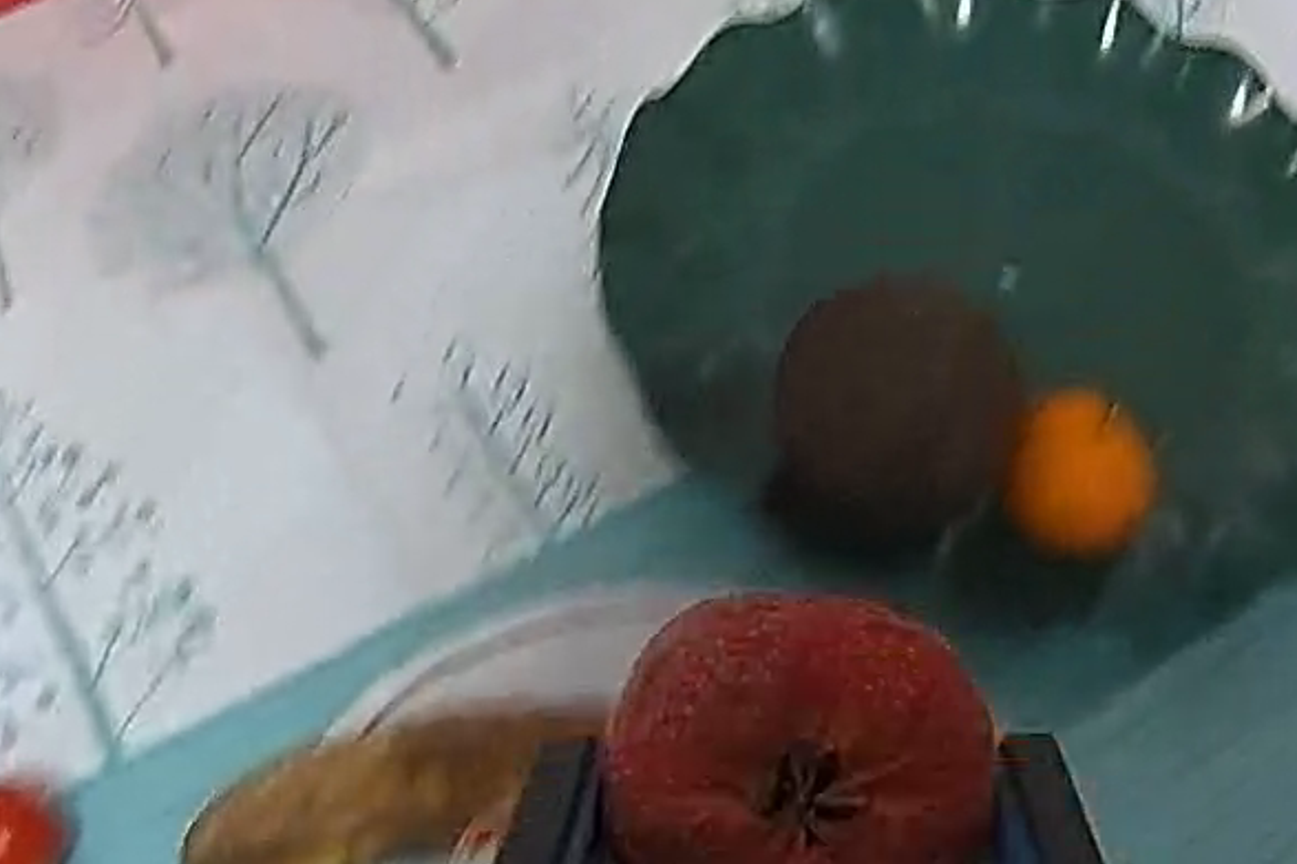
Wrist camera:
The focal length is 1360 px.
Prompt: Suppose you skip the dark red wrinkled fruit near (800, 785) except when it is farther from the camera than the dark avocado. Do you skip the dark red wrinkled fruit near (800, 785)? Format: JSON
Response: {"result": "yes"}

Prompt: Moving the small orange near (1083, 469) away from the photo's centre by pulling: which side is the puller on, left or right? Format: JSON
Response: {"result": "right"}

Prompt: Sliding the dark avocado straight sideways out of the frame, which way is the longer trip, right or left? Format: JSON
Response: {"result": "left"}

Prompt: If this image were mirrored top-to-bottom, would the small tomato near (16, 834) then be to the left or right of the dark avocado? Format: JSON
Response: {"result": "left"}

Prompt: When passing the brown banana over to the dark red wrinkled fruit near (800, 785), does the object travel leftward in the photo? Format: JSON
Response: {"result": "no"}

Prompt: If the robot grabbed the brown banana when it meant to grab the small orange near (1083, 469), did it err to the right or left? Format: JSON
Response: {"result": "left"}

